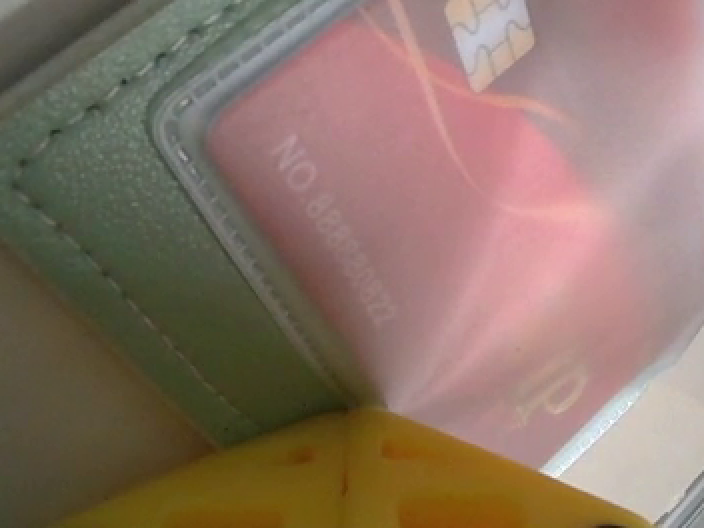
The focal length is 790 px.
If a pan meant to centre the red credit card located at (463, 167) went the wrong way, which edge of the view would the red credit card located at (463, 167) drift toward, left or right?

Right

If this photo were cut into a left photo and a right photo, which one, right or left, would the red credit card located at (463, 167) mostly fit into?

Right

